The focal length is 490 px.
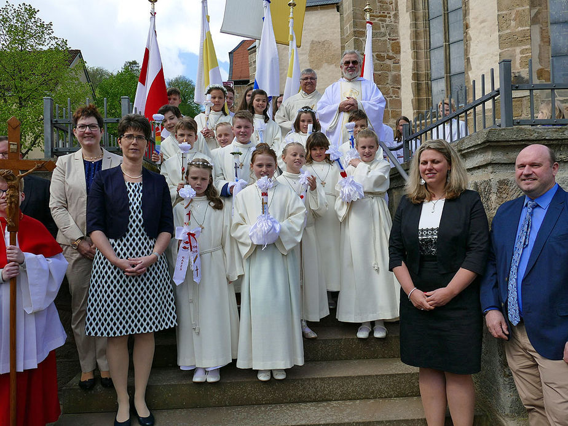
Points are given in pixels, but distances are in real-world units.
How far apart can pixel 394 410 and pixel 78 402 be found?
8.33ft

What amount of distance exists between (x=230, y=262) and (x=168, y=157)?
190 cm

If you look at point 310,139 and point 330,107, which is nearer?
point 310,139

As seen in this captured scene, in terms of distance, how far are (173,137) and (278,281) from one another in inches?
98.9

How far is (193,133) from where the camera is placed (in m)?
5.10

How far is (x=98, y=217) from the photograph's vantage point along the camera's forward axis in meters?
3.66

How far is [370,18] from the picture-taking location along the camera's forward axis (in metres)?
12.3

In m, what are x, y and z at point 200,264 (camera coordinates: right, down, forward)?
(-0.71, 0.43, 4.15)

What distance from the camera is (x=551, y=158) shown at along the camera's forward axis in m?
3.10

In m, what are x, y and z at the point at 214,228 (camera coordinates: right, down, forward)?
(-0.61, 0.14, 4.29)

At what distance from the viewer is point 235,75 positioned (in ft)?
115

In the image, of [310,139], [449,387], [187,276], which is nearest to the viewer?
[449,387]

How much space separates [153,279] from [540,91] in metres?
7.50

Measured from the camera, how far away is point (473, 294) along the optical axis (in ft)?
11.1

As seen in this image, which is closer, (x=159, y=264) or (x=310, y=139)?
(x=159, y=264)

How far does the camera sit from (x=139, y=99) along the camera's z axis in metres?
7.61

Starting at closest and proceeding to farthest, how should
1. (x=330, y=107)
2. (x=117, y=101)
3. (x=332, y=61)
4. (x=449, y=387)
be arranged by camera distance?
(x=449, y=387) < (x=330, y=107) < (x=332, y=61) < (x=117, y=101)

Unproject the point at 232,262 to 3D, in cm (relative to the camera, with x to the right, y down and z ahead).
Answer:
(-45, 43, 429)

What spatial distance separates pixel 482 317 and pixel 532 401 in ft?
1.92

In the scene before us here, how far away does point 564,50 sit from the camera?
920 cm

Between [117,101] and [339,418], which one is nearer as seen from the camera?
[339,418]

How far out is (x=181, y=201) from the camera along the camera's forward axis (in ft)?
15.0

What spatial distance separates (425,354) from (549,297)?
2.95 ft
